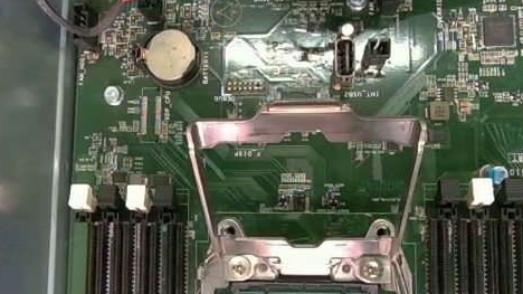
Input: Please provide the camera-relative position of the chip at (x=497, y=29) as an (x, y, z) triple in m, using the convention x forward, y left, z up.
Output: (0.163, -0.085, 0.050)
